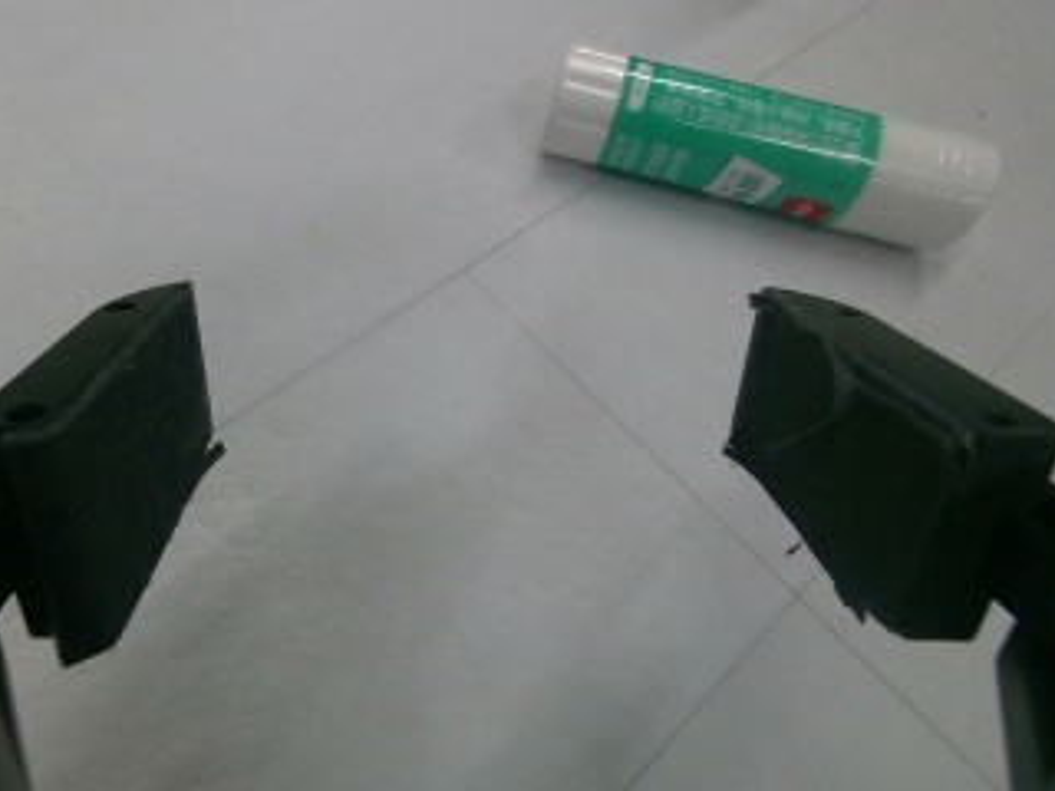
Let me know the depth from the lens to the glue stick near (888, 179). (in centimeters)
15.2 cm.
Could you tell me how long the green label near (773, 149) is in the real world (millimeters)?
55 mm.
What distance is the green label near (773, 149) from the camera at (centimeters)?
15.5 cm.
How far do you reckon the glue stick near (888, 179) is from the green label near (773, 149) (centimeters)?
2.5 cm.
